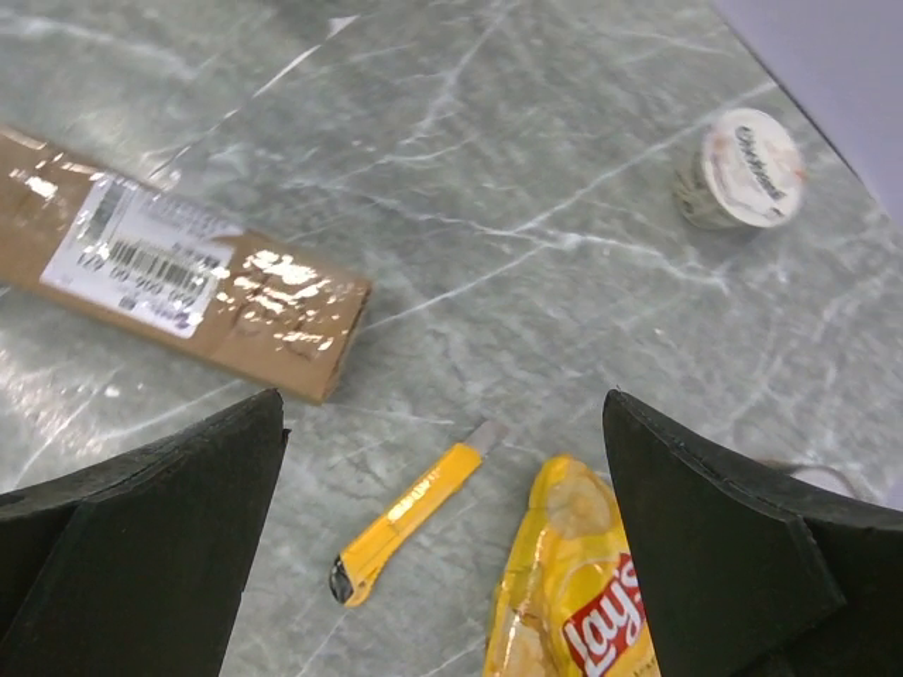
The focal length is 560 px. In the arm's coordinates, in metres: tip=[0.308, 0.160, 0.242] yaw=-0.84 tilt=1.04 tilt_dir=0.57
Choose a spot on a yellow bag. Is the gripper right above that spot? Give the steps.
Yellow bag: at (569, 617)
Where the gripper would land: (365, 409)
Offset right in the picture ≈ 0.137 m
Offset up in the picture ≈ -0.139 m
Picture right, in the arm's axes = (cos(yaw), sin(yaw)) = (cos(-0.84), sin(-0.84)) = (0.667, -0.745)
Picture up, in the arm's axes = (-sin(yaw), cos(yaw)) = (0.745, 0.667)
Move = offset right · picture right + offset up · picture up = 0.137 · (0.667, -0.745) + (-0.139) · (0.745, 0.667) = (-0.012, -0.195) m
New position = tip + move = (0.308, 0.160) + (-0.012, -0.195) = (0.296, -0.035) m
Distance to move = √((-0.012)² + (-0.195)²) = 0.195 m
Lined up (within 0.02 m)? 0.195 ≥ 0.02, so no
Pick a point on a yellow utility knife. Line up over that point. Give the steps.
Yellow utility knife: at (361, 560)
Where the gripper would land: (365, 409)
Offset right in the picture ≈ -0.001 m
Offset up in the picture ≈ -0.096 m
Picture right, in the arm's axes = (cos(yaw), sin(yaw)) = (cos(-0.84), sin(-0.84)) = (0.667, -0.745)
Picture up, in the arm's axes = (-sin(yaw), cos(yaw)) = (0.745, 0.667)
Move = offset right · picture right + offset up · picture up = -0.001 · (0.667, -0.745) + (-0.096) · (0.745, 0.667) = (-0.072, -0.063) m
New position = tip + move = (0.308, 0.160) + (-0.072, -0.063) = (0.236, 0.097) m
Distance to move = √((-0.072)² + (-0.063)²) = 0.096 m
Already lined up (within 0.02 m)? 0.096 ≥ 0.02, so no
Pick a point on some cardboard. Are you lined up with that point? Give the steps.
Cardboard: at (167, 271)
Where the gripper would land: (365, 409)
Offset right in the picture ≈ -0.110 m
Offset up in the picture ≈ 0.069 m
Picture right, in the arm's axes = (cos(yaw), sin(yaw)) = (cos(-0.84), sin(-0.84)) = (0.667, -0.745)
Picture up, in the arm's axes = (-sin(yaw), cos(yaw)) = (0.745, 0.667)
Move = offset right · picture right + offset up · picture up = -0.110 · (0.667, -0.745) + 0.069 · (0.745, 0.667) = (-0.022, 0.128) m
New position = tip + move = (0.308, 0.160) + (-0.022, 0.128) = (0.286, 0.288) m
Distance to move = √((-0.022)² + 0.128²) = 0.130 m
Lined up (within 0.02 m)? 0.130 ≥ 0.02, so no
